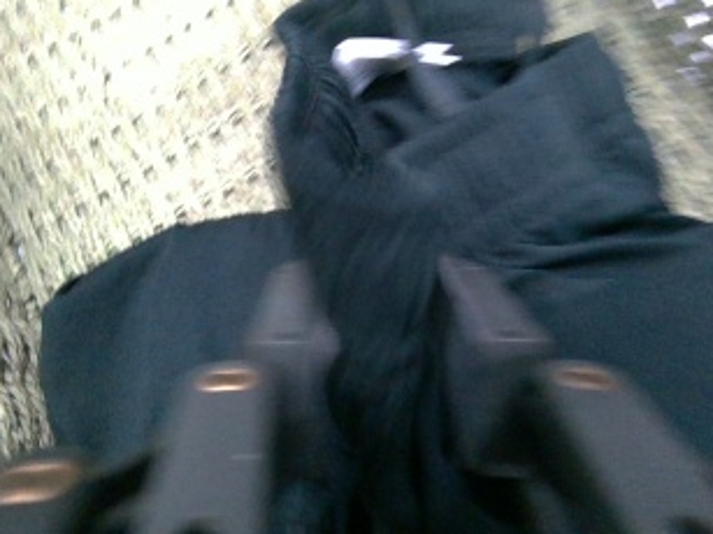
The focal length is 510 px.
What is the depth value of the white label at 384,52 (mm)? Approximately 181 mm.
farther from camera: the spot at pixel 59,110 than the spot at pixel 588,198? Yes.
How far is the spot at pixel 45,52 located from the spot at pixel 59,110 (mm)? Approximately 29 mm.
